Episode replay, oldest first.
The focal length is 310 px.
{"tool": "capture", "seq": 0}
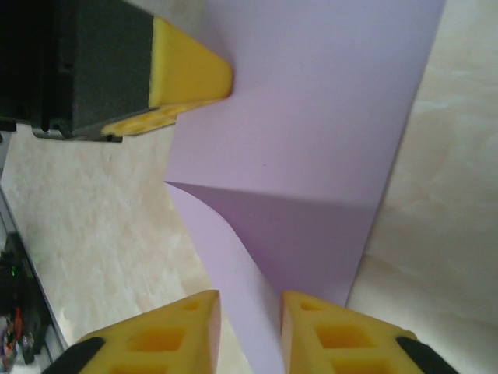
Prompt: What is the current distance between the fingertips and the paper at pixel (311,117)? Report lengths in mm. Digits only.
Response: 89

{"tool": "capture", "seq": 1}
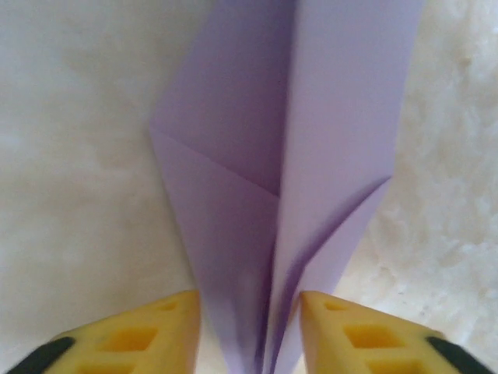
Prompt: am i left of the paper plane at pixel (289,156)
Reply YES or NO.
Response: YES.

